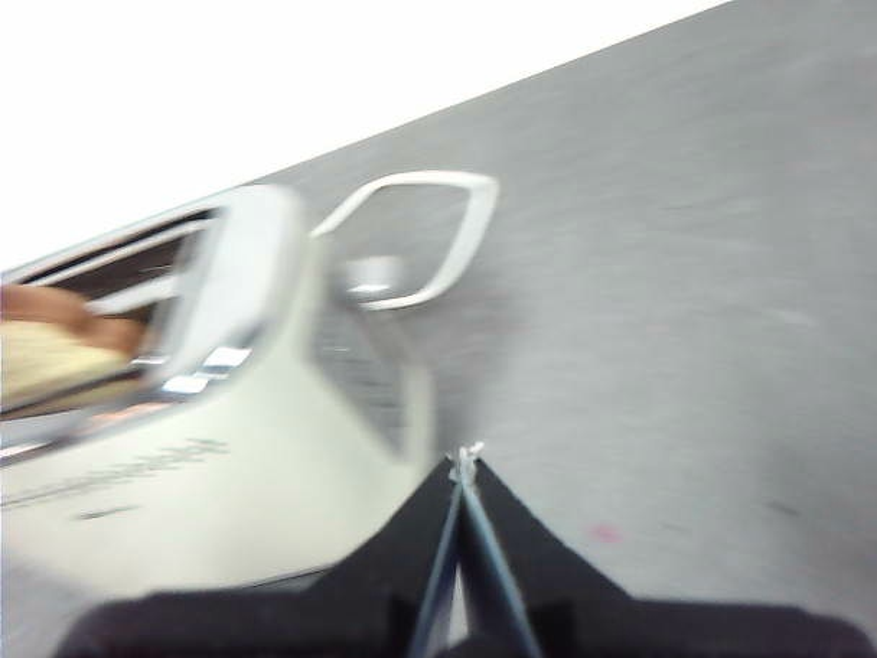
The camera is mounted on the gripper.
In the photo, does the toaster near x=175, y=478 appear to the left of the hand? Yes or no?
yes
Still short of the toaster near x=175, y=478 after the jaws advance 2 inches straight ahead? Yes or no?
yes
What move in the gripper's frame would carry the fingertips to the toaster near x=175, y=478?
left by 5.3 inches, then down by 3.6 inches, then forward by 5.5 inches
